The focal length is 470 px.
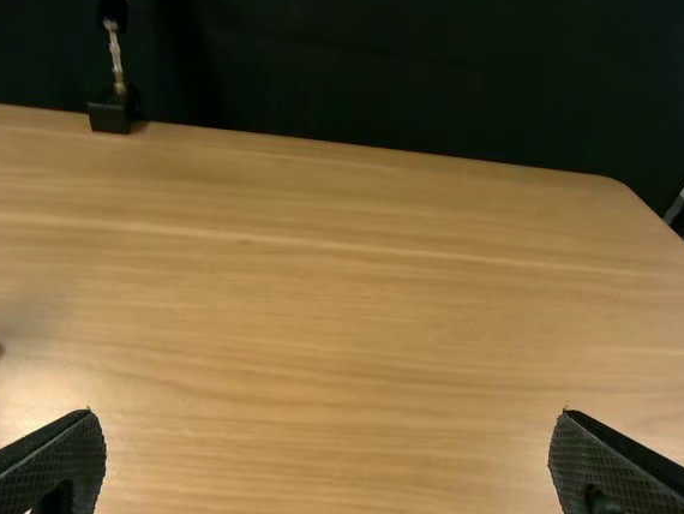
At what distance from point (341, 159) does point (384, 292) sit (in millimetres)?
248

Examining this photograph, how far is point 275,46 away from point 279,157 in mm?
201

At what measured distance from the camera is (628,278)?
1.579 feet

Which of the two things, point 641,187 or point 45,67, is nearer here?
point 45,67

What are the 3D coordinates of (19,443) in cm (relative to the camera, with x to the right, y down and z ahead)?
(-5.2, 3.0, 7.3)

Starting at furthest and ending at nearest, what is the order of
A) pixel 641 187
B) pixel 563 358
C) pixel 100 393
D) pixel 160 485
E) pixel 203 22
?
pixel 641 187 > pixel 203 22 > pixel 563 358 > pixel 100 393 > pixel 160 485

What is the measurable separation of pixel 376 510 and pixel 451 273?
0.788 ft

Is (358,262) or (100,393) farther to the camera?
(358,262)

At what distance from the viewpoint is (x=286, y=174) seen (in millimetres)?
542

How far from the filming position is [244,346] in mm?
334

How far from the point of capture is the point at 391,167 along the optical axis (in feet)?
1.960

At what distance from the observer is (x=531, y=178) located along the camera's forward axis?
635mm

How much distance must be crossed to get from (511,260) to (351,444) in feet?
0.902

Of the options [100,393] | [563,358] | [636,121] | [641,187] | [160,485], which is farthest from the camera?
[641,187]

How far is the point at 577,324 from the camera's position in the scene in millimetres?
412

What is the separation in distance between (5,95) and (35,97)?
0.157 ft

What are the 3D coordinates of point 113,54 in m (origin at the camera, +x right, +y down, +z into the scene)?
(-0.277, -0.245, 0.554)

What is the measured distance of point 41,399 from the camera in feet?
0.902

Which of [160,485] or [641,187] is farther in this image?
[641,187]

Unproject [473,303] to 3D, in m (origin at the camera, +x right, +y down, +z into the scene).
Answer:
(0.115, 0.041, 0.412)

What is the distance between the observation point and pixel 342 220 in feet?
1.591

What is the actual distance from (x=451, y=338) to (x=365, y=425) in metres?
0.114

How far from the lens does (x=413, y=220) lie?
1.660ft
